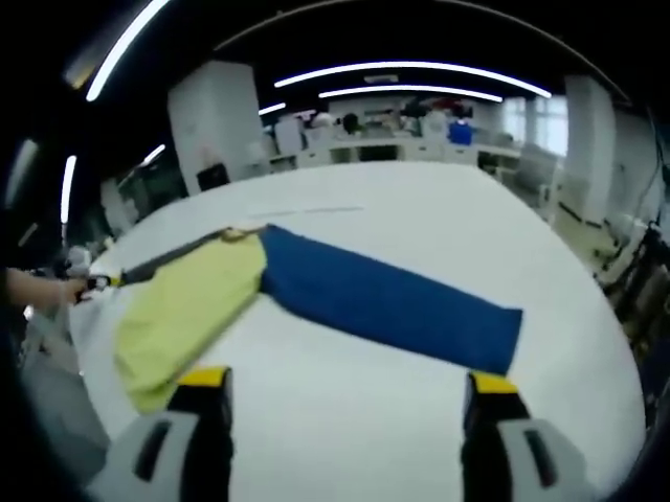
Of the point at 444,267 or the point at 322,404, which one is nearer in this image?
the point at 322,404

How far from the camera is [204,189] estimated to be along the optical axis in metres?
2.245

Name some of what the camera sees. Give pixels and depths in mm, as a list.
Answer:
- yellow body panel (188,303): 264 mm
- broad white table (418,209): 425 mm

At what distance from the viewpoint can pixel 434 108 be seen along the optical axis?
434.0 centimetres

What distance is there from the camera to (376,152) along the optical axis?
9.725 ft

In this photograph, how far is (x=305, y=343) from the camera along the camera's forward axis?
0.203m

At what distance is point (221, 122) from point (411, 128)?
4620mm

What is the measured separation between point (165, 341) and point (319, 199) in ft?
1.569

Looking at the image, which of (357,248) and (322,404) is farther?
(357,248)

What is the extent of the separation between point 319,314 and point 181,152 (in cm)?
346.2

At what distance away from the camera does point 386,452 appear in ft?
0.368

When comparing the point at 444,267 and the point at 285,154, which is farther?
the point at 285,154

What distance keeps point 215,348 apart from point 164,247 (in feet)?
1.720

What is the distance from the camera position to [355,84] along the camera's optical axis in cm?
429.3

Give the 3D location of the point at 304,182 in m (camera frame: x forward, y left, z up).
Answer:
(0.751, 0.147, 0.319)

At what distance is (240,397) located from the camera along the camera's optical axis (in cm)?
15.7

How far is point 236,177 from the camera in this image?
2477 mm

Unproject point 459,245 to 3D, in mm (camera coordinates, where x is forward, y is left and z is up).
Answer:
(303, -176, 37)
